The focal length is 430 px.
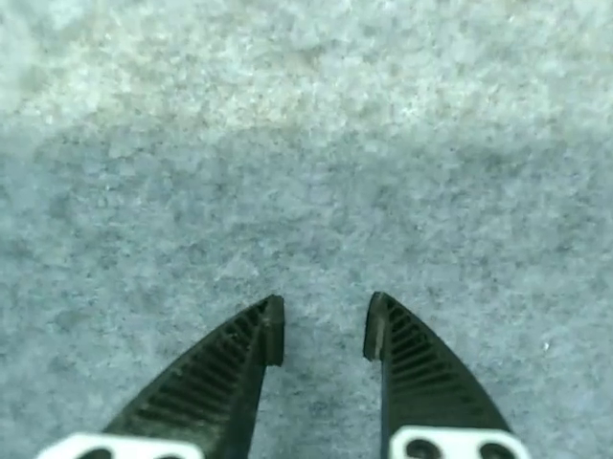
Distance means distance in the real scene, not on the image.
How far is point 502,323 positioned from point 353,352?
1.70 inches

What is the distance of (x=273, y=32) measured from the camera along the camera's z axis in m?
0.11

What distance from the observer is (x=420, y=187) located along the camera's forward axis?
0.381 feet

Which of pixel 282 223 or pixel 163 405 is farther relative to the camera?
pixel 282 223

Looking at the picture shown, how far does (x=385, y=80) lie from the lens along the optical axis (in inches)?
4.36

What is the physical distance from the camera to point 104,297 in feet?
0.40

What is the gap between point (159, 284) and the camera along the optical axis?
122 mm

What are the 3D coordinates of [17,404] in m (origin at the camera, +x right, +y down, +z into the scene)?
(-0.090, 0.052, 0.129)

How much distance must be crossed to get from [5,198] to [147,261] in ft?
0.13

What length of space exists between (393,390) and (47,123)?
0.11 m

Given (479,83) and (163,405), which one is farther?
(479,83)

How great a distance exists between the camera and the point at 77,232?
119mm

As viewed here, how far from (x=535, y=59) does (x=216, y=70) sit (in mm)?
81

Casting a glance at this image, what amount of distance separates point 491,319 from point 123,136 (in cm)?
11.3

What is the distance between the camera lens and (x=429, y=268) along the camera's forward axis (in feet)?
0.40

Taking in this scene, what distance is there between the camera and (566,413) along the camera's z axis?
0.13 meters

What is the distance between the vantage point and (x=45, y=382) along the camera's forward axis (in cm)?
12.8

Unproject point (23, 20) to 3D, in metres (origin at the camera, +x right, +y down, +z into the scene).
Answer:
(-0.074, -0.053, 0.108)

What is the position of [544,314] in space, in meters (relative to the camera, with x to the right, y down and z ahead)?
(0.064, 0.024, 0.123)

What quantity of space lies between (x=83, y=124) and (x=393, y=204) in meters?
0.08
